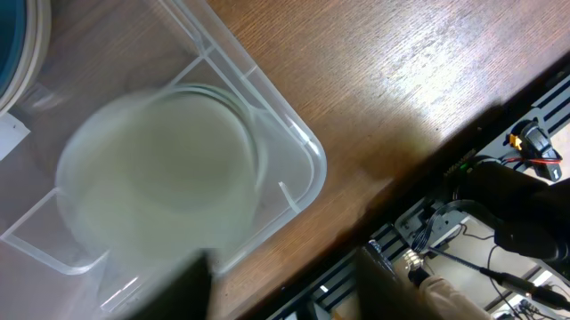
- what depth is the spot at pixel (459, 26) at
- about 0.285 m
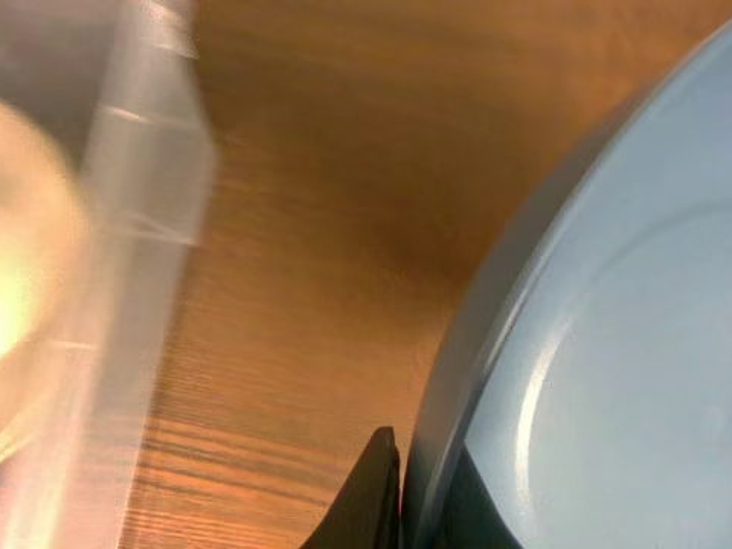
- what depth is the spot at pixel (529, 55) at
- about 0.337 m
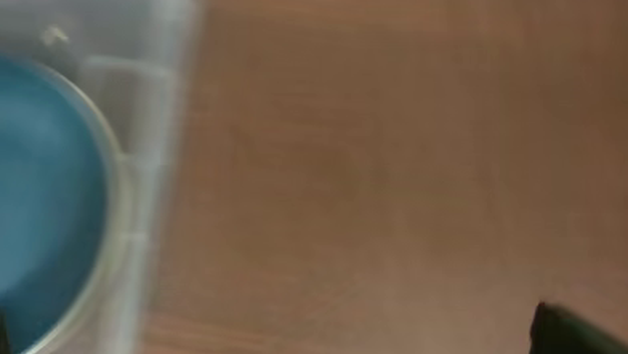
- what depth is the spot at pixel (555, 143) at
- about 0.403 m
